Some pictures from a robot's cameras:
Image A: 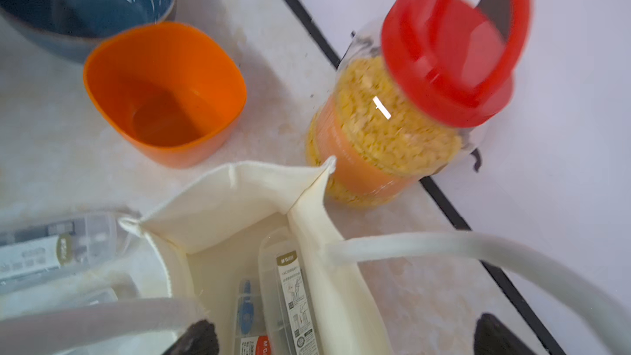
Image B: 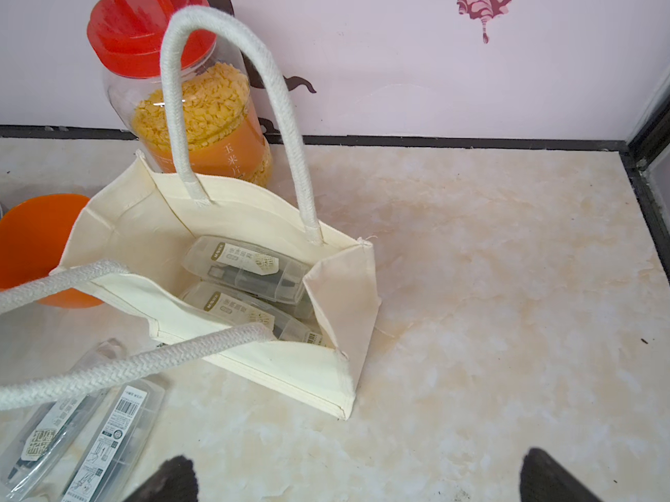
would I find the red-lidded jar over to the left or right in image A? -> Right.
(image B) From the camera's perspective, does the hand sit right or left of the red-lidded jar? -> Right.
